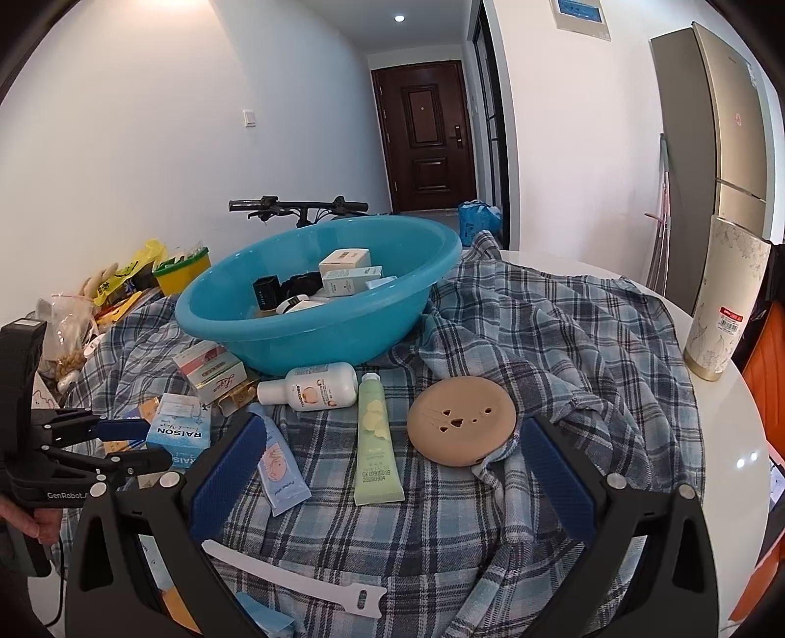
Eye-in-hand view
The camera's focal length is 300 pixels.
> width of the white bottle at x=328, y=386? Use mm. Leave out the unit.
38
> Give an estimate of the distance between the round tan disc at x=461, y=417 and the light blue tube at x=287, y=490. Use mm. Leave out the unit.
136
